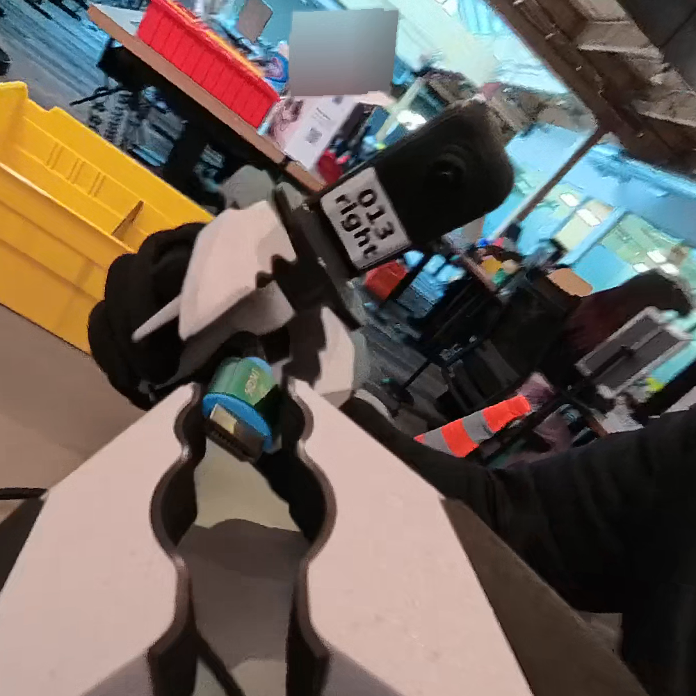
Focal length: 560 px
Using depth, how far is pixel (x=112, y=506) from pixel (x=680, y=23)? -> Approximately 5.197 metres
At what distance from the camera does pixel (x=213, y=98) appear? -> Approximately 1.631 metres
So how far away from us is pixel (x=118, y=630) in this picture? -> Approximately 0.062 metres
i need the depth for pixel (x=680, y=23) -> Approximately 4.447 metres
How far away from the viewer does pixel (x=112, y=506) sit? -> Approximately 0.084 metres
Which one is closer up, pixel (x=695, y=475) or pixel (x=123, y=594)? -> Pixel (x=123, y=594)
